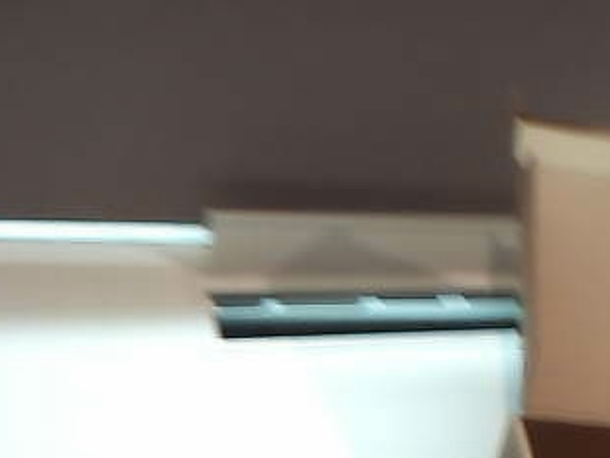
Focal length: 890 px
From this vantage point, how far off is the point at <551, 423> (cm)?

52.7 centimeters

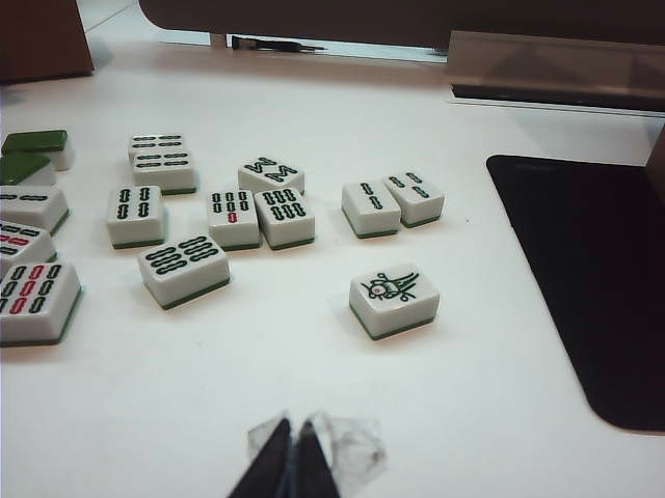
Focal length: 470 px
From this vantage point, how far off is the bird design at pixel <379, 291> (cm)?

26.7 centimeters

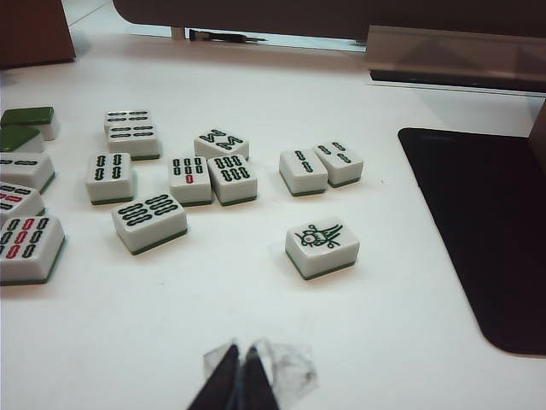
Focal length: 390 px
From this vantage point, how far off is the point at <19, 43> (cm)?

51.8 centimeters

